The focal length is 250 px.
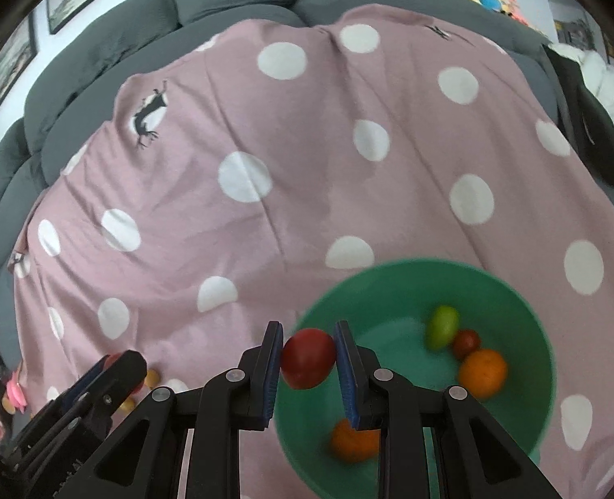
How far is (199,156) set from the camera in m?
0.279

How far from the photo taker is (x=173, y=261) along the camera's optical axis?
1.061 ft

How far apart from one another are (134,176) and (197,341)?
9.32 inches

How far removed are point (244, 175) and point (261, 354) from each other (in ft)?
0.854

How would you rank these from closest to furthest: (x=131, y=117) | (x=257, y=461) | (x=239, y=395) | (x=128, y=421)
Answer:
(x=128, y=421) → (x=239, y=395) → (x=257, y=461) → (x=131, y=117)

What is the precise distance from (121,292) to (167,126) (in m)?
0.269

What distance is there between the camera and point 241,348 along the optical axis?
26.6 cm

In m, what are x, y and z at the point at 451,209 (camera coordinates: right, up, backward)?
(0.198, 0.057, -0.300)

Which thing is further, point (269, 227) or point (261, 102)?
point (269, 227)

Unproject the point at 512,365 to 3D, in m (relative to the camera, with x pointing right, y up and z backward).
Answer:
(0.170, -0.092, -0.136)

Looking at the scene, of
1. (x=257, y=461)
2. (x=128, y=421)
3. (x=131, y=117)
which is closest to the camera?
(x=128, y=421)

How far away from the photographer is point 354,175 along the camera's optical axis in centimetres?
35.2

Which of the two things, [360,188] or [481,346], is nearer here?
[481,346]

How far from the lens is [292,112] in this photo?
0.955 feet

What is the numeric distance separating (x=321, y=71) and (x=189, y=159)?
0.708 ft

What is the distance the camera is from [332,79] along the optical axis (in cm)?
29.9

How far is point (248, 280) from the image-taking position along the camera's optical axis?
13.99 inches

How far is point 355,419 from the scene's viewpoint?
63 millimetres

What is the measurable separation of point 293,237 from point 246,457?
28.4 centimetres

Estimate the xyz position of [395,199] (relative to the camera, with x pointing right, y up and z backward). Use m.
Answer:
(0.128, 0.073, -0.342)

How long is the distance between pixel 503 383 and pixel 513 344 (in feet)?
0.107

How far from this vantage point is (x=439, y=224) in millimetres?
308

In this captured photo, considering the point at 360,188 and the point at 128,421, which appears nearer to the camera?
the point at 128,421
